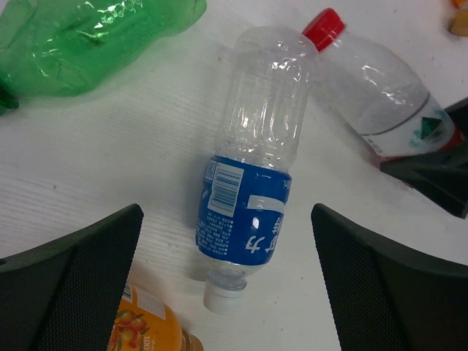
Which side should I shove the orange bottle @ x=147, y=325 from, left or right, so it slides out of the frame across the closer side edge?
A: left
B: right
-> B
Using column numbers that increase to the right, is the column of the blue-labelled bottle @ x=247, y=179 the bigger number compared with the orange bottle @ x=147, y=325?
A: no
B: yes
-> B
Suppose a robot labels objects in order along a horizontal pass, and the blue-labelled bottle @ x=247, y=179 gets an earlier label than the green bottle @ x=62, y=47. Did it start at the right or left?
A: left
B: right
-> B
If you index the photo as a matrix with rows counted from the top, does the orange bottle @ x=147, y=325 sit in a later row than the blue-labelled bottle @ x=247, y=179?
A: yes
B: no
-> A
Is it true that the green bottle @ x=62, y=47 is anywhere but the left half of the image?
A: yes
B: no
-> B
